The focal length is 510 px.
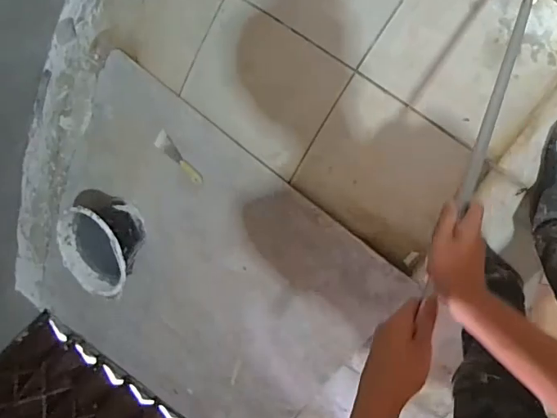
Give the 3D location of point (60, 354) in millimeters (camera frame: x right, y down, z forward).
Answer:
(-954, 564, 1907)

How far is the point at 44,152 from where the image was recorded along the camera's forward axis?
159.0 centimetres

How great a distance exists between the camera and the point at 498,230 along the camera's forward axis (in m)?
1.16

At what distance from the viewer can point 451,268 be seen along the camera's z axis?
0.51 metres

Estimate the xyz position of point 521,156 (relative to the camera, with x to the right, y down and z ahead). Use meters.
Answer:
(0.551, -0.126, 1.054)

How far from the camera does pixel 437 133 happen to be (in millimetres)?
1094

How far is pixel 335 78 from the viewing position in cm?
116.0

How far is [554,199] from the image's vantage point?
966 millimetres

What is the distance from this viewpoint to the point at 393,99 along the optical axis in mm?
1112

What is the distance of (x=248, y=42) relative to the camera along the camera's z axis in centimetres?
121.0

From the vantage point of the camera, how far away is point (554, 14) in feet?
2.95
